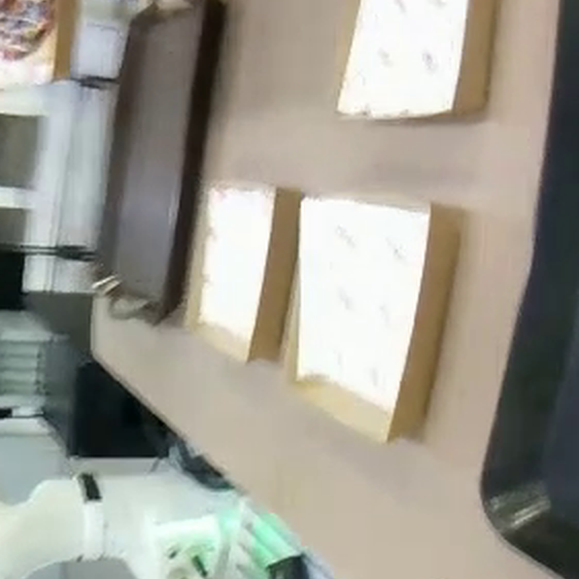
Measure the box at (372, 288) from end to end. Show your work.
Physical span ≈ 14.8 cm
Endpoints: (356, 429), (382, 206)
Span in pixels = √((382 - 356)² + (429 - 206)²) = 225 px
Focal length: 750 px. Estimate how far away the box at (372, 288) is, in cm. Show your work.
Distance from the camera = focal length × physical span / span in pixels = 750 × 14.8 / 225 = 49.3 cm
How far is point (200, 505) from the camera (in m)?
1.009
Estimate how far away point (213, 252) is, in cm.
69.3
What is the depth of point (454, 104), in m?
0.399
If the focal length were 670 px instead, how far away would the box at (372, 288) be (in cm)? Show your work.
Distance from the camera = focal length × physical span / span in pixels = 670 × 14.8 / 225 = 44.1 cm
